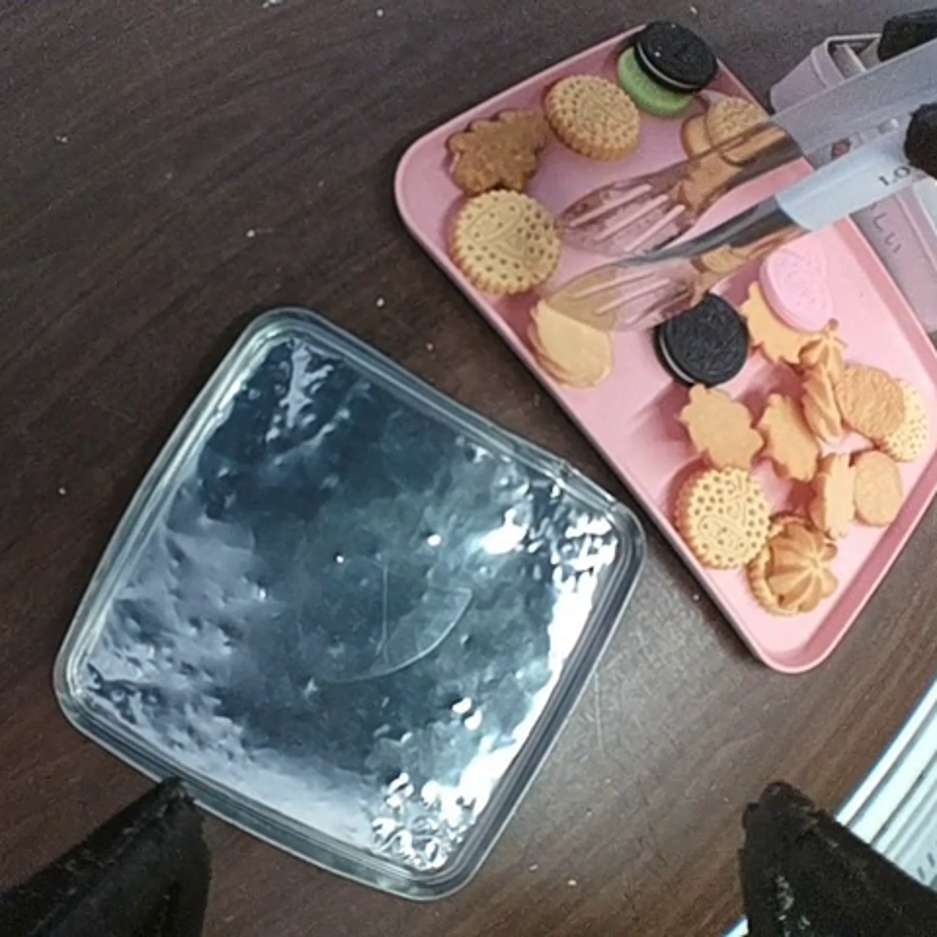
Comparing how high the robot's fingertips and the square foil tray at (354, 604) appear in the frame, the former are lower.
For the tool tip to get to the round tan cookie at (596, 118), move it 2.3 in right, 5.3 in up and 10.4 in forward.
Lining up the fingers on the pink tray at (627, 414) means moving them 2.6 in right and 0.0 in up.
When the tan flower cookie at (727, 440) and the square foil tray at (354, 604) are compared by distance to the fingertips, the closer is the square foil tray.
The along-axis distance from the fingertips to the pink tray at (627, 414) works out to 8.0 in.
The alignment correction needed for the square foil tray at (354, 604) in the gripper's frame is 1.8 in left and 2.2 in down.
